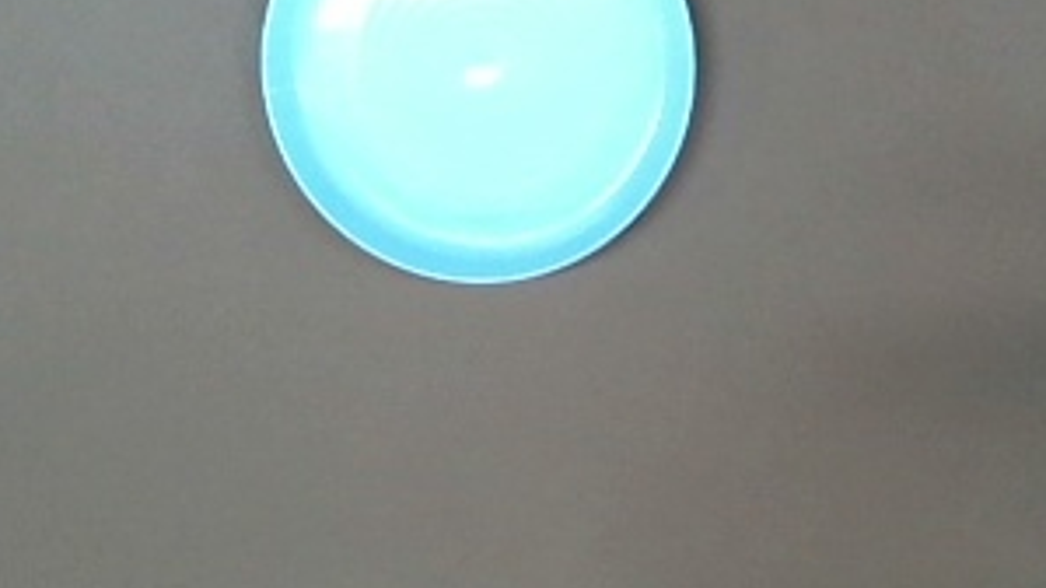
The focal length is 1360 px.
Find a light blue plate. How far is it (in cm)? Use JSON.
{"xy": [474, 29], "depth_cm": 58.7}
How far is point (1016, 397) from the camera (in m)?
0.602
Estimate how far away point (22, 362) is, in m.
0.616
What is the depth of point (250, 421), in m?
0.615
